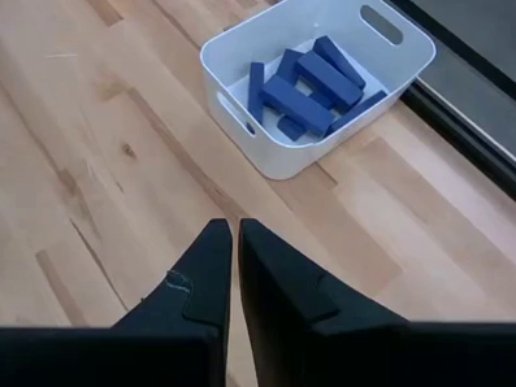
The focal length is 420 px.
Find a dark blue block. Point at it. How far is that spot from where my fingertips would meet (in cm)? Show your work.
Where the fingertips would meet: pixel (241, 240), depth ≈ 10.9 cm
Dark blue block: pixel (320, 73), depth ≈ 43.8 cm
Forward = object depth - fingertip depth = 43.8 - 10.9 = 32.9 cm
Right of the fingertips ≈ 11.4 cm
Down from the fingertips ≈ -11.7 cm
Distance = √(forward² + right² + down²) = √(32.9² + 11.4² + (-11.7)²) = 36.7 cm
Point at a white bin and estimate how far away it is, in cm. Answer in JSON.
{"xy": [322, 9], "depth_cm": 45.5}
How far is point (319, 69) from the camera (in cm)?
44.0
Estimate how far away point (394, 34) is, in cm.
42.5
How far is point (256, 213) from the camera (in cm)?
40.2
